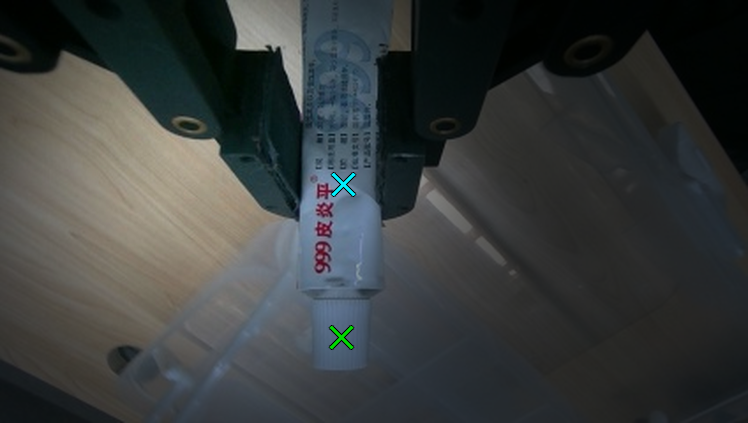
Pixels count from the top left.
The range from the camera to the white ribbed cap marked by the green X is 9.2 cm.
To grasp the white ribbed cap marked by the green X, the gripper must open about 1.4 cm.
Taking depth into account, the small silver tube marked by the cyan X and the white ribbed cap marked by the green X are 3.7 cm apart.
